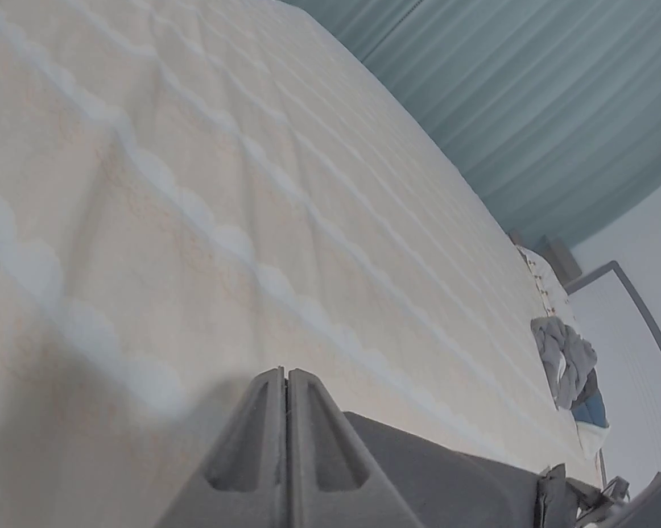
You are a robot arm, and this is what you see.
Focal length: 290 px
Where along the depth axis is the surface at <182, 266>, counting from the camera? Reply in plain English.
The surface at <182, 266> sits about 0.116 metres away.
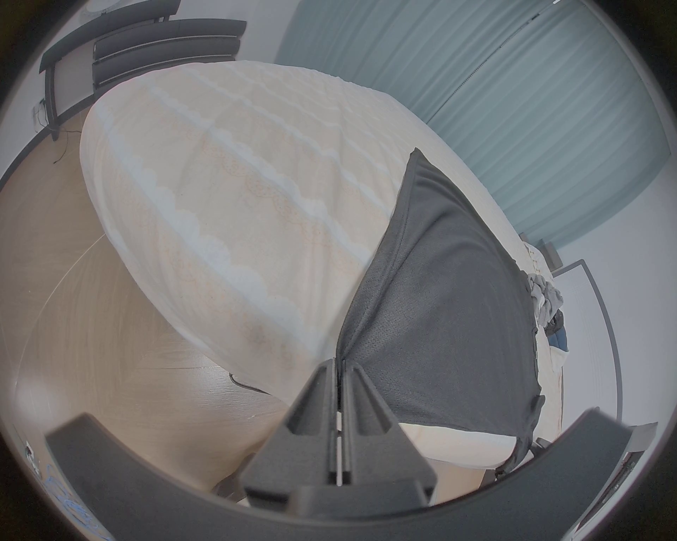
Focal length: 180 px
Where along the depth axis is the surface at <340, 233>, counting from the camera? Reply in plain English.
The surface at <340, 233> sits about 0.143 metres away.
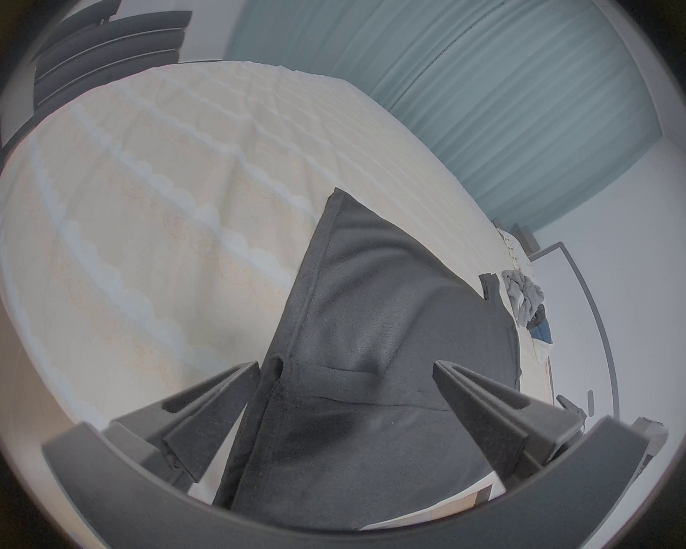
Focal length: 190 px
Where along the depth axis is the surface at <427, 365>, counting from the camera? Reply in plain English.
The surface at <427, 365> sits about 0.176 metres away.
